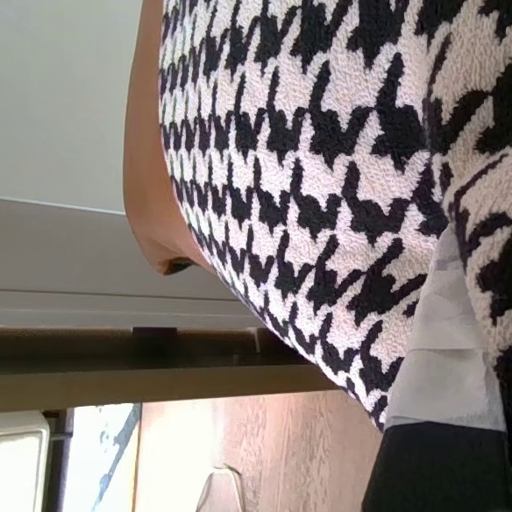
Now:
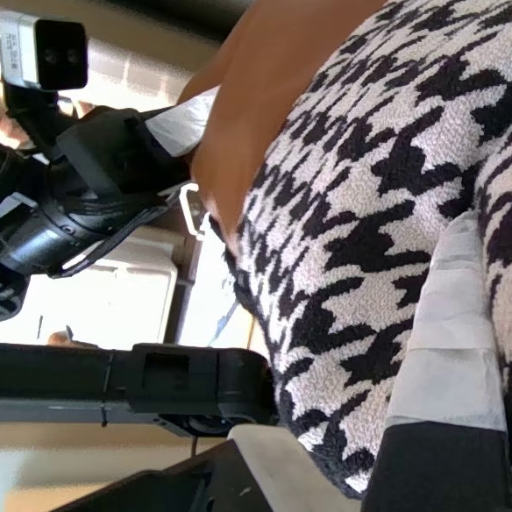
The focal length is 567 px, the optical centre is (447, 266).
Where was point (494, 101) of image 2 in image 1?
moved
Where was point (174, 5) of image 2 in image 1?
out of view
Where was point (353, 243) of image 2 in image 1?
moved
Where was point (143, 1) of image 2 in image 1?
out of view
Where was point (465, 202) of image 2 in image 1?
moved
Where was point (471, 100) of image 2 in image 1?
moved
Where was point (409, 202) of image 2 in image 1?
moved
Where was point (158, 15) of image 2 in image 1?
out of view
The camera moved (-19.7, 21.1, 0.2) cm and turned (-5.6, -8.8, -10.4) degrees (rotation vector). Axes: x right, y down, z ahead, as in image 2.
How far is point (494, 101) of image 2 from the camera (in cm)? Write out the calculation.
Same point in image 1: it moved, so can't triangulate
Depth by eye ≈ 13.2 cm
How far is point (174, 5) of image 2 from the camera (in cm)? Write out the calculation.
Same point in image 1: out of view, so can't triangulate
Depth by eye ≈ 64.4 cm
